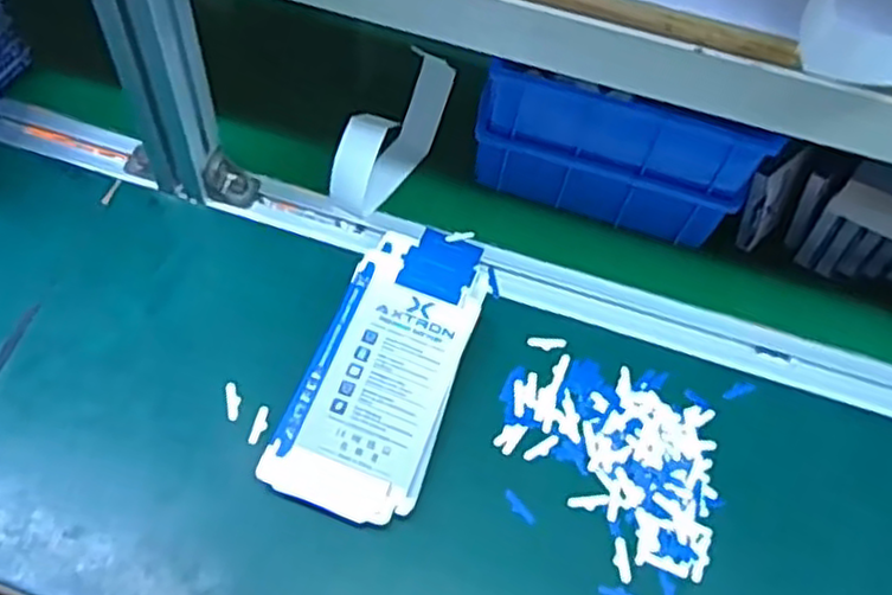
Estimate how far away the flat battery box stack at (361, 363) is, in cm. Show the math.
Endpoints: (440, 232), (327, 513)
True size ~ 20.8 cm
Apparent size = sqrt((440 - 327)**2 + (513 - 232)**2) = 303 px
Focal length ~ 800 px
Distance = focal length * true size / apparent size = 800 * 20.8 / 303 = 54.9 cm
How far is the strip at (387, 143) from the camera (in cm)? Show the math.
Endpoints: (452, 66), (332, 201)
True size ~ 14.0 cm
Apparent size = sqrt((452 - 332)**2 + (201 - 66)**2) = 181 px
Distance = focal length * true size / apparent size = 800 * 14.0 / 181 = 61.9 cm
